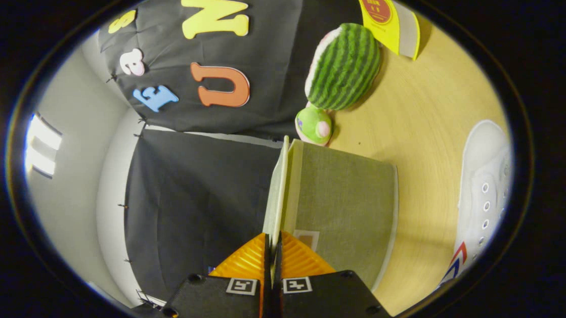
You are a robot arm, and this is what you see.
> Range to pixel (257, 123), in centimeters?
85.3 centimeters
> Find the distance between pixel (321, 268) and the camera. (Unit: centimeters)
7.7 centimeters
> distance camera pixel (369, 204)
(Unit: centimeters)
17.1 centimeters
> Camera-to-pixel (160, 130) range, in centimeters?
104.1 centimeters
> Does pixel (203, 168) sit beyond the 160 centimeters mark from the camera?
Nope
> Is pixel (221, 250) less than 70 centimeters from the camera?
Nope
